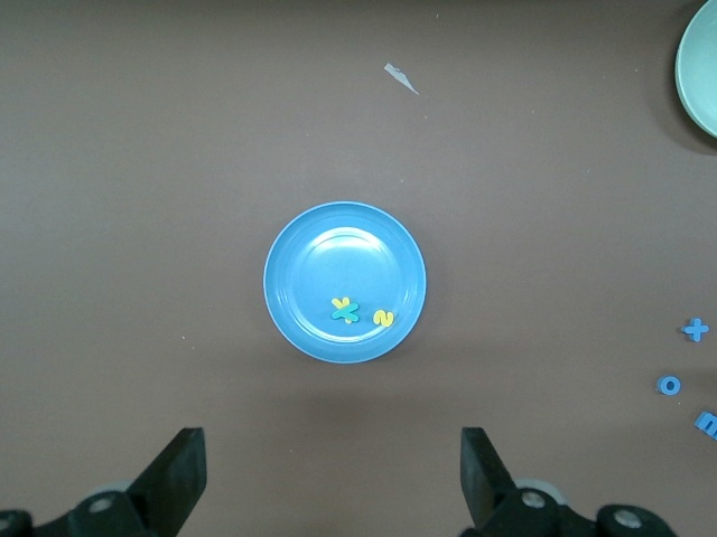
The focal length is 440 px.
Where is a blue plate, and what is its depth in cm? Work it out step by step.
Position in the image: (344, 271)
Opposite edges: (263, 282), (425, 282)
Size in the image = 425 - 263 = 162 px
Real size ~ 19.6 cm
Depth = focal length * real size / size in the image = 440 * 19.6 / 162 = 53.2 cm
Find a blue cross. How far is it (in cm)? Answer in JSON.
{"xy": [696, 329], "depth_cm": 54.5}
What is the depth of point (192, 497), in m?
0.14
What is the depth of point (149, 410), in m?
0.56
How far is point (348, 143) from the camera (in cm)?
54.3
